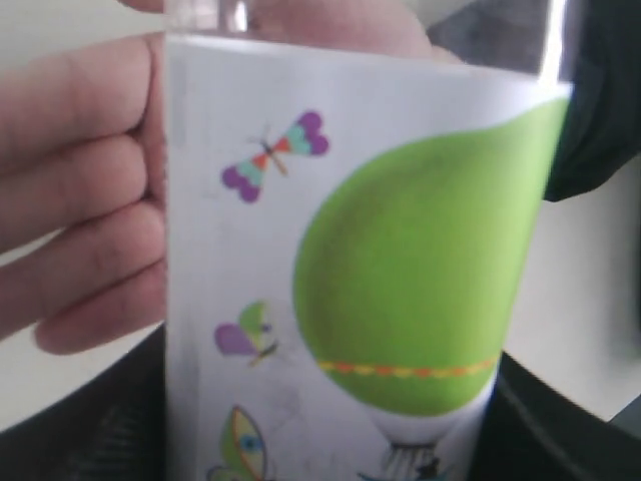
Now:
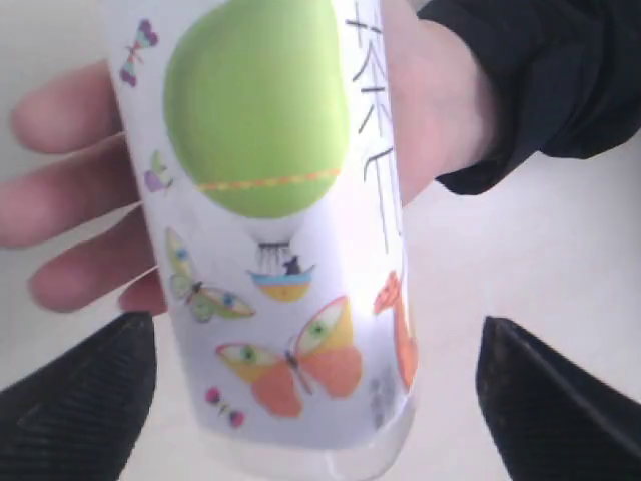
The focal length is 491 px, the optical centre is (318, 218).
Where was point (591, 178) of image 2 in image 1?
[546, 221]
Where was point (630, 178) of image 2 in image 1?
[582, 224]
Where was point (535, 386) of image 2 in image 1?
on the gripper
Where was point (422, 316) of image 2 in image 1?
hidden
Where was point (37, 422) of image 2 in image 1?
on the gripper
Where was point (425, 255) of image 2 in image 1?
hidden
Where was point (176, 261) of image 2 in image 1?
moved
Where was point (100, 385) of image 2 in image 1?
on the gripper
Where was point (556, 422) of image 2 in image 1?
on the gripper
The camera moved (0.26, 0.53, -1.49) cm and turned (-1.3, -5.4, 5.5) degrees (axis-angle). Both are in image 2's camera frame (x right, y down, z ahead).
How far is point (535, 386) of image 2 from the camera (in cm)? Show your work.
Match in image 1: it moves with the camera, so can't triangulate
Estimated depth: about 9.3 cm
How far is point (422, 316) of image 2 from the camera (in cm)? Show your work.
Match in image 1: hidden, so can't triangulate
Estimated depth: about 31.2 cm
